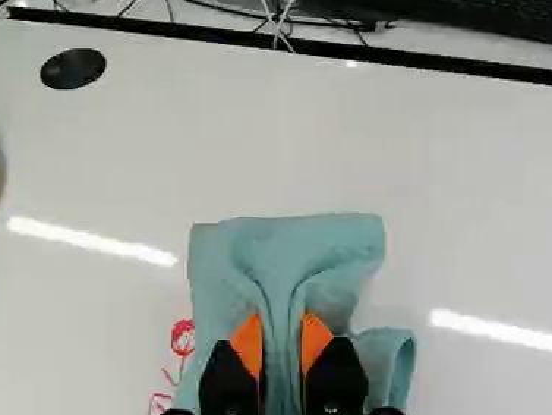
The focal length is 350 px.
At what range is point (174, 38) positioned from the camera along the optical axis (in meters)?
0.554

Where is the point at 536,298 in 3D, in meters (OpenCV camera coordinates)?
(0.243, 0.084, 0.313)

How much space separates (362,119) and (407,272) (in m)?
0.211

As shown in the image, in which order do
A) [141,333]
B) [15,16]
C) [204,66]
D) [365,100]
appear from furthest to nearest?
[15,16] > [204,66] > [365,100] > [141,333]

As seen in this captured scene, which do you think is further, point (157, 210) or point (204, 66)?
point (204, 66)

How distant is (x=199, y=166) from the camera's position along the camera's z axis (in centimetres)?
41.3

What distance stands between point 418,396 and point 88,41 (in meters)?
0.623

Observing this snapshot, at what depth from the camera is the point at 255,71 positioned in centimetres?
51.1

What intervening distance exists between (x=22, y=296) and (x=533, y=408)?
459 millimetres

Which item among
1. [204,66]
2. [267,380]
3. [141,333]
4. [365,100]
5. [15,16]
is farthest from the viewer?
[15,16]

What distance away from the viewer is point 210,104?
1.550 ft

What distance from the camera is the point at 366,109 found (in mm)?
468

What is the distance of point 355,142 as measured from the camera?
0.433 meters

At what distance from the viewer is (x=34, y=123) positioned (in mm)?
458

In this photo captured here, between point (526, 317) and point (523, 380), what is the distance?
59 mm

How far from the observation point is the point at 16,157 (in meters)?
0.425

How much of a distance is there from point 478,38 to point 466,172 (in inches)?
10.35

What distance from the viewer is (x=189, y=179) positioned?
1.317 feet

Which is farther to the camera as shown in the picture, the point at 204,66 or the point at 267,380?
the point at 204,66

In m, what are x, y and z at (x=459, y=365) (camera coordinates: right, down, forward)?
(0.155, 0.133, 0.276)

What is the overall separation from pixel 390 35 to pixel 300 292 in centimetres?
50.8

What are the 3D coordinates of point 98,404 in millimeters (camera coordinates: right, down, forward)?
(-145, 159, 262)

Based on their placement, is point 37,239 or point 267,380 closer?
point 267,380
